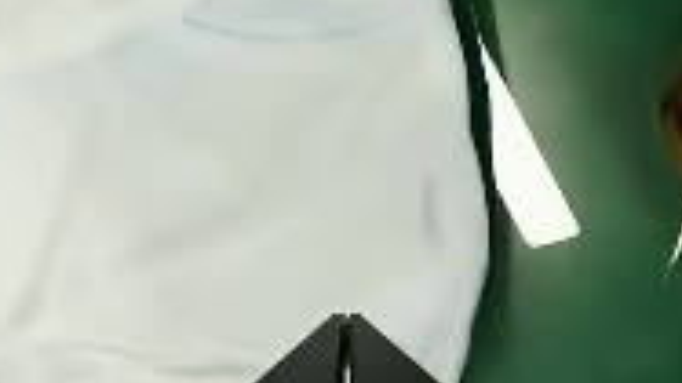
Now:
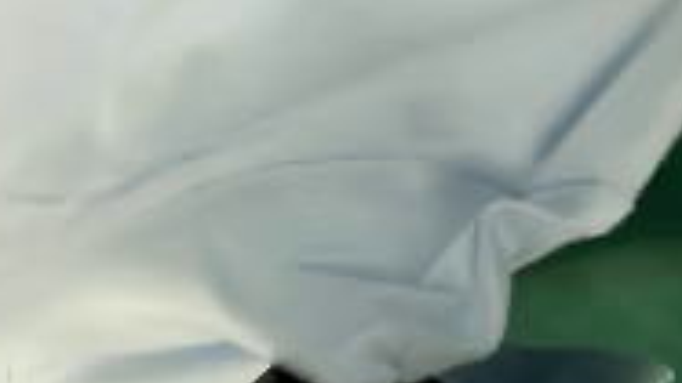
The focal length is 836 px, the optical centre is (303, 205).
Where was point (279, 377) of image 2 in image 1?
on the gripper
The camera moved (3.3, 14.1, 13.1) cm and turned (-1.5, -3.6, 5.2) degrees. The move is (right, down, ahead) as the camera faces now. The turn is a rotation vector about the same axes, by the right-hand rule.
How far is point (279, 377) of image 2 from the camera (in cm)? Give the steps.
In image 1: it moves with the camera, so can't triangulate
Estimated depth: about 13.2 cm
